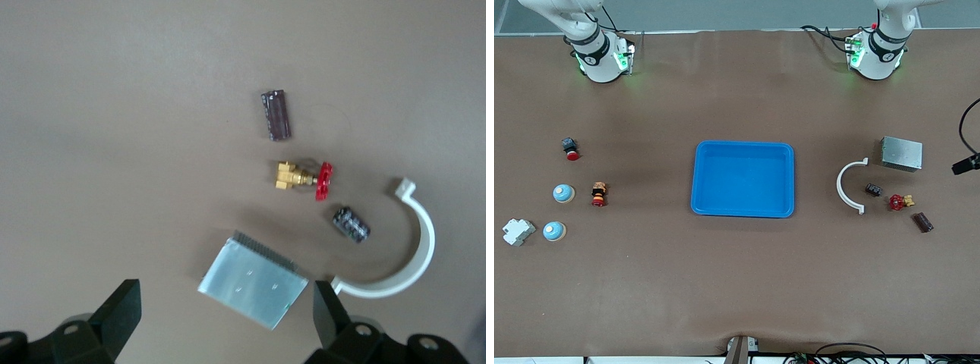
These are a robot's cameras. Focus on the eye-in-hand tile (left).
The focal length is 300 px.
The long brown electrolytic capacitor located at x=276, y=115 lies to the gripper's right.
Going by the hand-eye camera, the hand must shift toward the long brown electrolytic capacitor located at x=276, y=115 up.
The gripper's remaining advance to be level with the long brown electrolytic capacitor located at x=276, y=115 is 225 mm.
